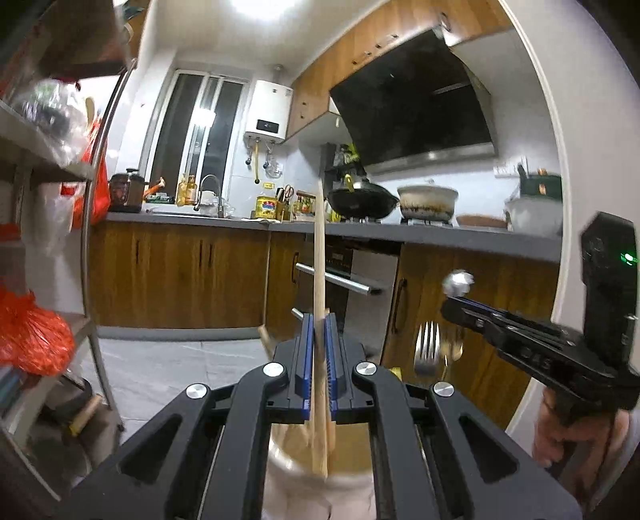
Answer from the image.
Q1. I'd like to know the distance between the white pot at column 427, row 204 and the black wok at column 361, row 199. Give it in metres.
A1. 0.362 metres

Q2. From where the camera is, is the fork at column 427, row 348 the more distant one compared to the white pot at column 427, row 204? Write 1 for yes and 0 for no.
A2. 0

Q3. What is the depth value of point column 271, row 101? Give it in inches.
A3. Point column 271, row 101 sits about 68.6 inches away.

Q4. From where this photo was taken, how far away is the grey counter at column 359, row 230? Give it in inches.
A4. Roughly 29.1 inches.

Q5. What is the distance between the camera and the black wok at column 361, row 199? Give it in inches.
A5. 42.8 inches, roughly.

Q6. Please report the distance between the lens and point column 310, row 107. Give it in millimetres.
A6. Maybe 1523 millimetres.

